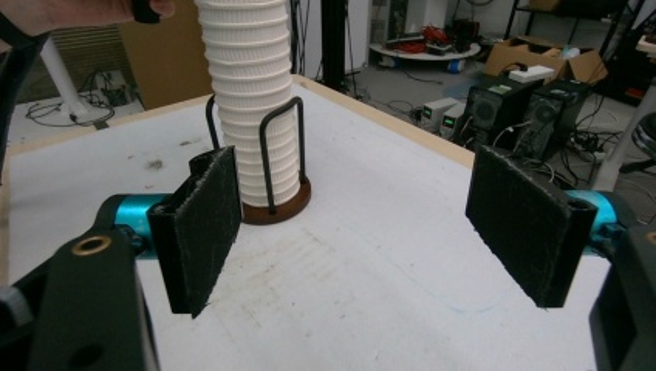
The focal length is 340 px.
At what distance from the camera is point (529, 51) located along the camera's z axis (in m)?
2.321

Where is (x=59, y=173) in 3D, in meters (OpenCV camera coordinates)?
(-0.376, -0.017, 0.467)

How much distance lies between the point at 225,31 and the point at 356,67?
8.233 ft

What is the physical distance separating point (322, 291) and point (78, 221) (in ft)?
0.985

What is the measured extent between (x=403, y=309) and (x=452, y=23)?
11.649 ft

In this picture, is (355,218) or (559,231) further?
(355,218)

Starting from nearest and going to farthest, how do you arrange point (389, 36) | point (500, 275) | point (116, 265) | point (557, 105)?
1. point (116, 265)
2. point (500, 275)
3. point (557, 105)
4. point (389, 36)

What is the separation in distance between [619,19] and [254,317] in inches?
127.99

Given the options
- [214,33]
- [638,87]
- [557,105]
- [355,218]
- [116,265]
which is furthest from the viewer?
[638,87]

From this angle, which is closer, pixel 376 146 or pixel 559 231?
pixel 559 231

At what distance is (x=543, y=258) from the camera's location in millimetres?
77

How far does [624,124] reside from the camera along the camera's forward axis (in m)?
2.068

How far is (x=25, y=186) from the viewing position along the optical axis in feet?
1.456

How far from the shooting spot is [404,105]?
7.484ft

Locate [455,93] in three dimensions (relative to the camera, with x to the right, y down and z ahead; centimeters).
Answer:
(94.2, -68.0, 246.0)

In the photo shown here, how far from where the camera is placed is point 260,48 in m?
0.289

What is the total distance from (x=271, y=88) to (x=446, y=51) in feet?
9.618

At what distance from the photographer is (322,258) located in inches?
13.15

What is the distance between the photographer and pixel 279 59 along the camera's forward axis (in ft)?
1.000

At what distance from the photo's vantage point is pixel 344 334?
0.881ft

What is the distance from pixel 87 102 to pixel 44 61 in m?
0.320

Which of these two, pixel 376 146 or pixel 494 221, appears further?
pixel 376 146

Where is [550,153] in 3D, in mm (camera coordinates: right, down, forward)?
(1104, -159, 1654)
